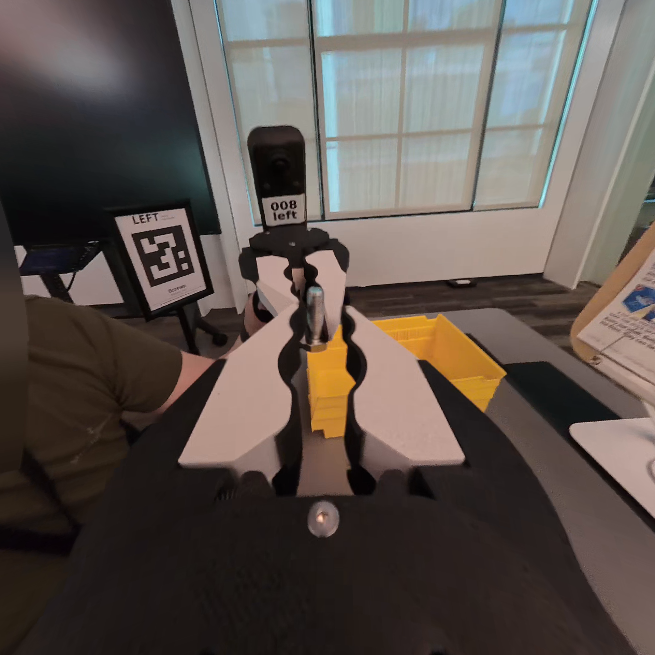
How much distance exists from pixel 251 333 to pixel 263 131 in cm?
20.6

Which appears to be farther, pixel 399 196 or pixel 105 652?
pixel 399 196

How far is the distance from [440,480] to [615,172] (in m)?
3.58

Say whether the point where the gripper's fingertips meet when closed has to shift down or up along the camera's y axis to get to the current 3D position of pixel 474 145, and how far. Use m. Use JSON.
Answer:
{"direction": "up", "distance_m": 1.723}

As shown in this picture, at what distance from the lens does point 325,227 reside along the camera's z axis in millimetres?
2802

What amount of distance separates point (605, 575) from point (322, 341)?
1.277 feet

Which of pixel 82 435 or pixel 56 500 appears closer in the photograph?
pixel 56 500

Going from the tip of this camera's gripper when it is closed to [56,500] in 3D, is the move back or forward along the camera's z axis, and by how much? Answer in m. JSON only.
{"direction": "forward", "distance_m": 0.143}

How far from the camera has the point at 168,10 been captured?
3.325 ft

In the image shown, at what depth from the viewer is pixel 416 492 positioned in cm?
6.3

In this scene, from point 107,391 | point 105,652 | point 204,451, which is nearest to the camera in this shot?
point 105,652

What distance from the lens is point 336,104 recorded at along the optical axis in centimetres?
243.3

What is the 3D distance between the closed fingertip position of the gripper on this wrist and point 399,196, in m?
3.04

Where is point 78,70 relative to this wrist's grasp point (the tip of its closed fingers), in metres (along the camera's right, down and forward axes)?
(-0.960, -0.977, 0.910)

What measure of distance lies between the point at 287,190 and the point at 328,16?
3.03m

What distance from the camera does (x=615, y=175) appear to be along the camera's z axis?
2338 millimetres

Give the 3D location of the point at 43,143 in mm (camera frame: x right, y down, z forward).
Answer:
(-1189, -768, 1149)

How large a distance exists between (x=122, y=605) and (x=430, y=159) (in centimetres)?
326.9

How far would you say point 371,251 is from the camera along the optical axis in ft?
9.70

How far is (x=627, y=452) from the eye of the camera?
1.274 feet

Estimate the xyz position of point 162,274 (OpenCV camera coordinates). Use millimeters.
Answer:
(-489, -156, 816)

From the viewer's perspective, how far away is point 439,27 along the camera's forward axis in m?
2.24

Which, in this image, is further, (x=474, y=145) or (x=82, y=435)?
(x=474, y=145)

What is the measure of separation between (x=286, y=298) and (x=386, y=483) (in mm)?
134

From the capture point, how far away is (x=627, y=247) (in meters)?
2.77

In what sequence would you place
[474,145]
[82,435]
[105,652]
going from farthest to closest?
1. [474,145]
2. [82,435]
3. [105,652]

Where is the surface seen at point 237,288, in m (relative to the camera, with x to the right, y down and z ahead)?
(-0.885, -0.383, 2.696)
